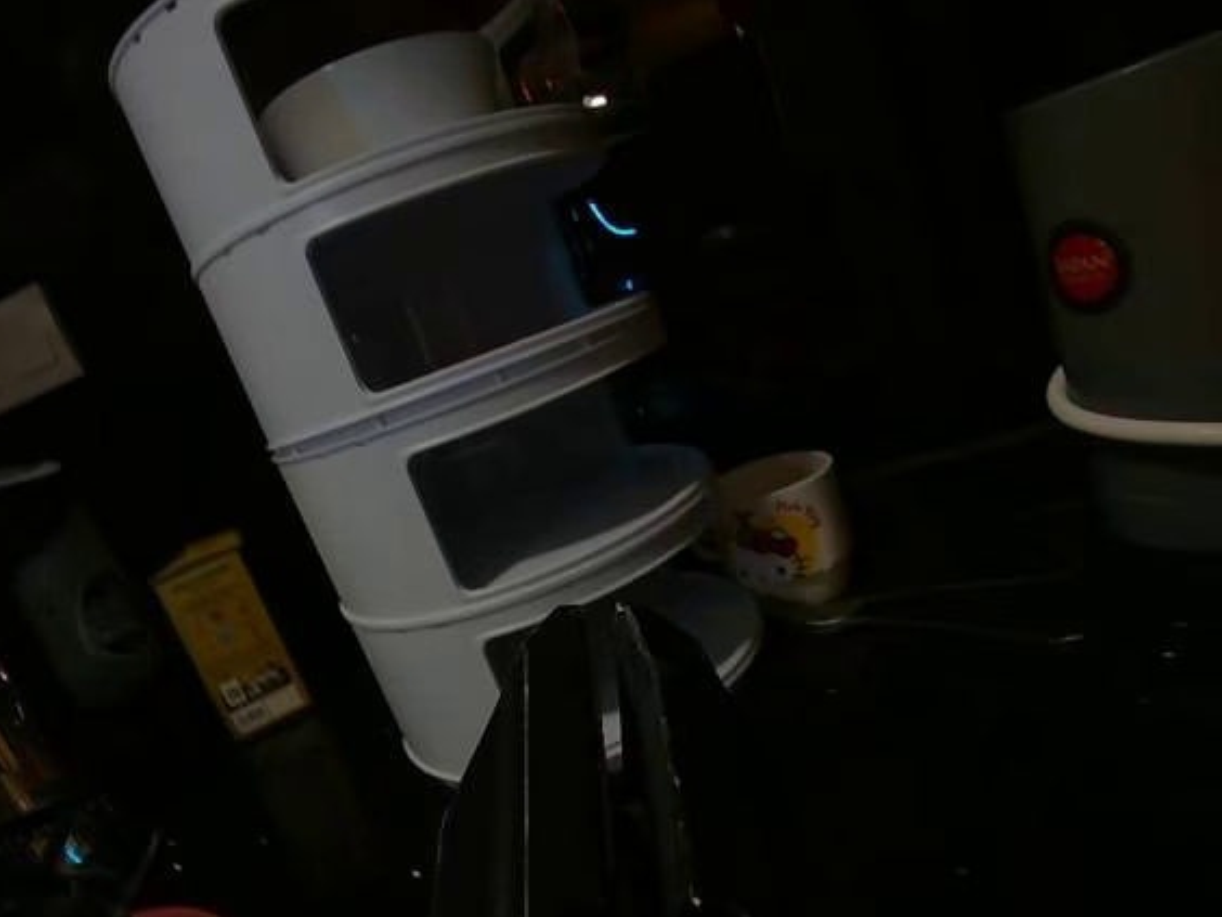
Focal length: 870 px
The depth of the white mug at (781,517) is 53.6 centimeters.
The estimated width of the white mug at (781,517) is 7.7 centimeters.
